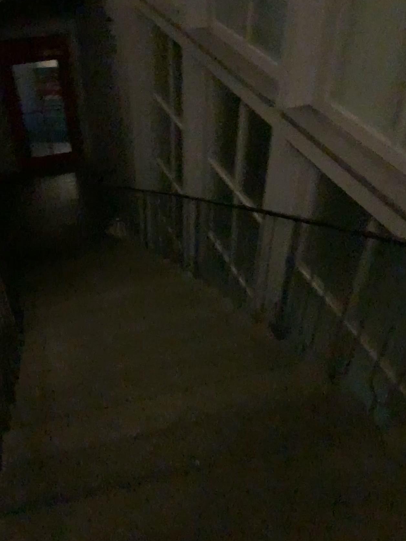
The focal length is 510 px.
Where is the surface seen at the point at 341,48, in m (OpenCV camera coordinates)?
(0.75, -1.19, 2.76)

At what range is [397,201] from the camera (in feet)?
7.79

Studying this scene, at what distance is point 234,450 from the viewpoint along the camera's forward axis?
2078 millimetres

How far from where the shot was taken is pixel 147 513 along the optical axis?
1.77 m

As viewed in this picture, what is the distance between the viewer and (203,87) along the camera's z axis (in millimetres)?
4535

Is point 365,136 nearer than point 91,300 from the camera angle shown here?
Yes

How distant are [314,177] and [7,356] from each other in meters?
2.19

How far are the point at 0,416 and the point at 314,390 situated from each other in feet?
5.06

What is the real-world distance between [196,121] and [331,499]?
12.2 feet

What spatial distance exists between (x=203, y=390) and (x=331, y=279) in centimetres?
144

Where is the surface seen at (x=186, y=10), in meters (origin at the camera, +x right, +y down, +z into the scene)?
(-0.14, -2.20, 4.29)

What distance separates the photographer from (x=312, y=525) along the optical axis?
5.33ft

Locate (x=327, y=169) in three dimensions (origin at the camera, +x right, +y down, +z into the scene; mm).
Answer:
(650, -527, 2693)

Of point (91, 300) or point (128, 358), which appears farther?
point (91, 300)

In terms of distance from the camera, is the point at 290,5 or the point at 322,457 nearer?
the point at 322,457

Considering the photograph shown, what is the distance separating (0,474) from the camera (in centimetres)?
206

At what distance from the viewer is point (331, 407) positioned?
2422mm

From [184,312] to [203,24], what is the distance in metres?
2.35

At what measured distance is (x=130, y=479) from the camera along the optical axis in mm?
1997

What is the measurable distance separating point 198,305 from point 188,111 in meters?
1.92

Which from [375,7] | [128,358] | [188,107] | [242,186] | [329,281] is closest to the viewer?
[375,7]

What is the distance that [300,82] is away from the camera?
117 inches

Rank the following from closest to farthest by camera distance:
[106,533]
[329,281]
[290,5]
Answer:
[106,533], [290,5], [329,281]
